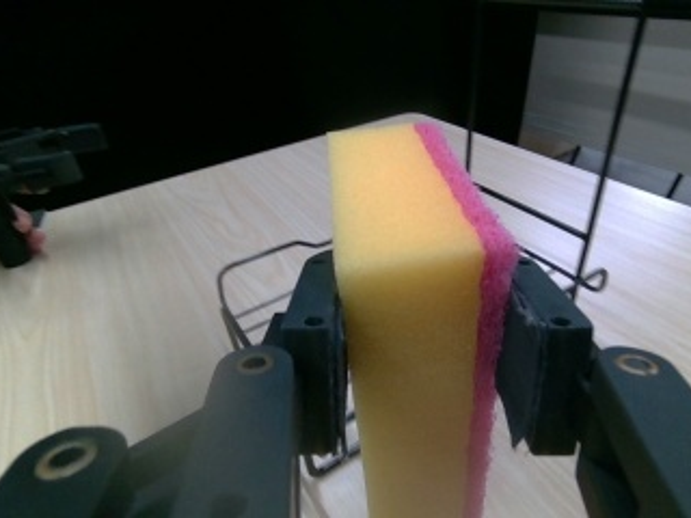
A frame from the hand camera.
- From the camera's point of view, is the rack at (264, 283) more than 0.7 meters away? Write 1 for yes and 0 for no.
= 0
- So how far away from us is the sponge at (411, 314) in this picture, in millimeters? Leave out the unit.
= 82
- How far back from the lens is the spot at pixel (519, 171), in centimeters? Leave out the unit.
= 49.7
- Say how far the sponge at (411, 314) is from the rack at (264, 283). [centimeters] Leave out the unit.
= 30.8
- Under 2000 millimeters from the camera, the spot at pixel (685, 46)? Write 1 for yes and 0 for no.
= 1
